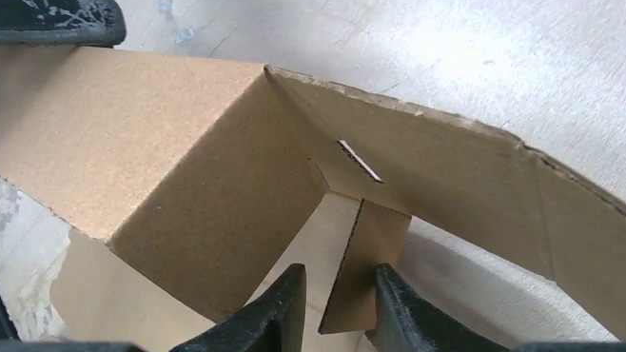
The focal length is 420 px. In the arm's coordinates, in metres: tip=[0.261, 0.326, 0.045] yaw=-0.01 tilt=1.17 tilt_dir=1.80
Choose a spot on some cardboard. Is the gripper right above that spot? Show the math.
Cardboard: at (183, 151)
Where the gripper would land: (377, 279)
Error right in the image ≈ -0.005 m
Error up in the image ≈ 0.022 m
Image right, in the arm's axes = (cos(yaw), sin(yaw)) = (cos(-0.01), sin(-0.01)) = (1.000, -0.010)
Image up, in the arm's axes = (-sin(yaw), cos(yaw)) = (0.010, 1.000)
Move = error right × image right + error up × image up = -0.005 × (1.000, -0.010) + 0.022 × (0.010, 1.000) = (-0.005, 0.022) m
Target = tip + move = (0.261, 0.326) + (-0.005, 0.022) = (0.256, 0.348) m
Length of the move = √((-0.005)² + 0.022²) = 0.023 m
Lined up (within 0.02 m)? 0.023 ≥ 0.02, so no
